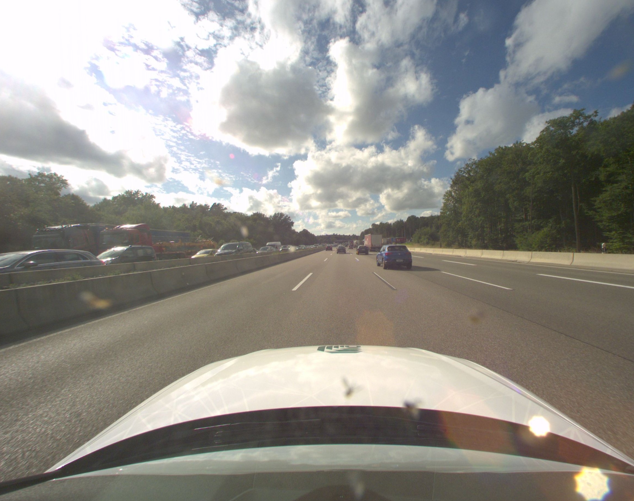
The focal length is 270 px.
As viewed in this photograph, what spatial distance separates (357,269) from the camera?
17.2m

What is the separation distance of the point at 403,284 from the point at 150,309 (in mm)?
8058

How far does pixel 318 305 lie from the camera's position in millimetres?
6921

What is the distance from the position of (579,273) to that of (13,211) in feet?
169

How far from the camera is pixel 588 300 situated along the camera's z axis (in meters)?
6.31

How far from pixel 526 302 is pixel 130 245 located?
24.8 metres

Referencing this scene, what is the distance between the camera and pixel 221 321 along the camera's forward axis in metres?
5.73

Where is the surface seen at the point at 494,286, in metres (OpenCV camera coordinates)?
(6.19, 1.25, 8.88)

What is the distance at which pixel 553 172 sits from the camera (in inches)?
1524

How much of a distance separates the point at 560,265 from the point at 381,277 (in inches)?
493

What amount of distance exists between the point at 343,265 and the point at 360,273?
6244 millimetres

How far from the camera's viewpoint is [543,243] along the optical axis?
145ft

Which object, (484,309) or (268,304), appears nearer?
(484,309)

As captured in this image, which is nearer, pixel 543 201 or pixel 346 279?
pixel 346 279

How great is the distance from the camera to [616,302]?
6067mm

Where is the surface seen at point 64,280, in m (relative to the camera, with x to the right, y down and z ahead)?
(-5.83, 0.67, 6.64)

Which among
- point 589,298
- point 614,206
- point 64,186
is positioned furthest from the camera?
point 64,186

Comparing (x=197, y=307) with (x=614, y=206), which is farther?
(x=614, y=206)

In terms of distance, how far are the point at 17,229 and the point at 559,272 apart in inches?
2039

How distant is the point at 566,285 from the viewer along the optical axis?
8725mm

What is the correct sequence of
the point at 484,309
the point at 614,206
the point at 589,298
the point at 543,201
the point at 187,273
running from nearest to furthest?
the point at 484,309
the point at 589,298
the point at 187,273
the point at 614,206
the point at 543,201

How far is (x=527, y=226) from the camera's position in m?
58.6

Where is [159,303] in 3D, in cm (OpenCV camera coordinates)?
(-440, 146, 787)
